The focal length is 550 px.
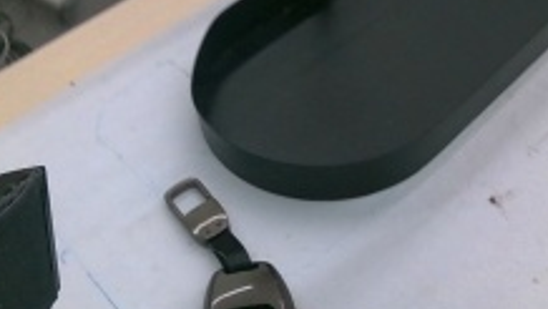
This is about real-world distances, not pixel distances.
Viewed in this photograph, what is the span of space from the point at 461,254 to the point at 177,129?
173 millimetres

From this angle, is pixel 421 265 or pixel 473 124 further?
pixel 473 124

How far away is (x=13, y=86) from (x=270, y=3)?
0.200 metres

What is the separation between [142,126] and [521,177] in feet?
0.703

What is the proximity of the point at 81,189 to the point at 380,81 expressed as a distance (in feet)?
0.613

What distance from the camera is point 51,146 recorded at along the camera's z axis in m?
0.329

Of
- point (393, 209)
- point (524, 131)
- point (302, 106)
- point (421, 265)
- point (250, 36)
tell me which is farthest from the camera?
point (250, 36)

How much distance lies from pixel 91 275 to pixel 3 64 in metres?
1.360

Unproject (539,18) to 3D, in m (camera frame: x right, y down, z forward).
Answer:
(0.169, -0.086, 0.352)

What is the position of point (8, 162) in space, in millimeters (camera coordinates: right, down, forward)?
(-161, 5, 325)

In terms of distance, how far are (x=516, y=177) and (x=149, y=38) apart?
254 millimetres

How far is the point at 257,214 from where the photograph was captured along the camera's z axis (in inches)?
11.14

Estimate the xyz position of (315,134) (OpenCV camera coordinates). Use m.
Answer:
(0.023, -0.011, 0.312)

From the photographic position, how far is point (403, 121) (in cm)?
31.1

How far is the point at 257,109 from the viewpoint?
1.081 ft

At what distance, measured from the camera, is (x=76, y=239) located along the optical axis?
11.17 inches

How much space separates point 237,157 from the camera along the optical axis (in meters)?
0.280

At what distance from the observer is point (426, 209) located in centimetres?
27.4

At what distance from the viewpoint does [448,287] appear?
0.812ft

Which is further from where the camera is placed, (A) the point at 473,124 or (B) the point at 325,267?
(A) the point at 473,124

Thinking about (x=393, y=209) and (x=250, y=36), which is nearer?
(x=393, y=209)

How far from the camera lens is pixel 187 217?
10.92 inches

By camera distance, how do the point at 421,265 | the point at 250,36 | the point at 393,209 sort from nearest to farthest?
1. the point at 421,265
2. the point at 393,209
3. the point at 250,36
